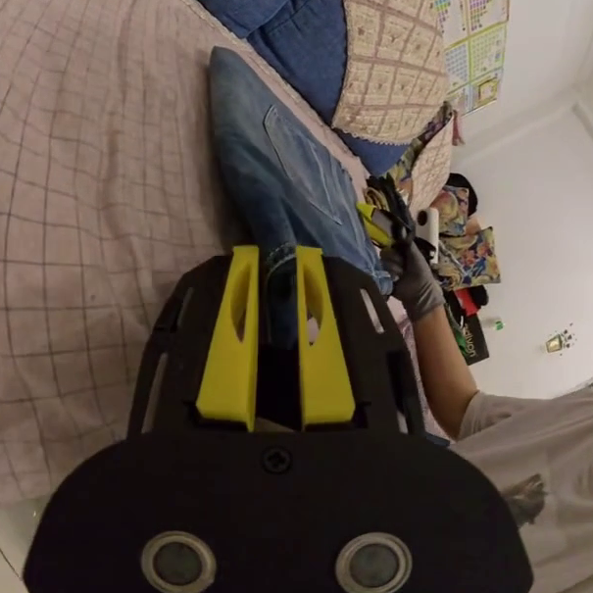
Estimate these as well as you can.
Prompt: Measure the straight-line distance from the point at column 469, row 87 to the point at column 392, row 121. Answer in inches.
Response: Around 59.7 inches, point to point.

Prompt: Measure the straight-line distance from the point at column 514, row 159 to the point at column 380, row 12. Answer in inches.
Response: Around 123.3 inches, point to point.

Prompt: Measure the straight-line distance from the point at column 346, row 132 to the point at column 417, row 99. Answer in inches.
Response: Around 18.1 inches, point to point.

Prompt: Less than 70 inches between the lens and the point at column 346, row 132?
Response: yes

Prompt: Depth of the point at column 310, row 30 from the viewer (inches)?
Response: The point at column 310, row 30 sits about 22.6 inches away.

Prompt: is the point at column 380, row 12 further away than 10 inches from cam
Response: yes

